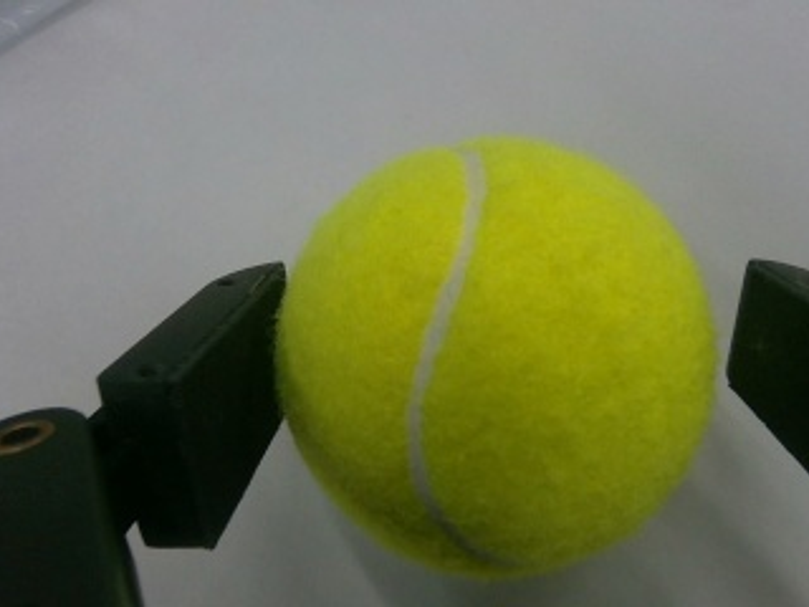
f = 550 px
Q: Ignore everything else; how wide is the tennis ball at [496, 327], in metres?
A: 0.055
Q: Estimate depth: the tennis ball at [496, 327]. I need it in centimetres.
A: 6.1
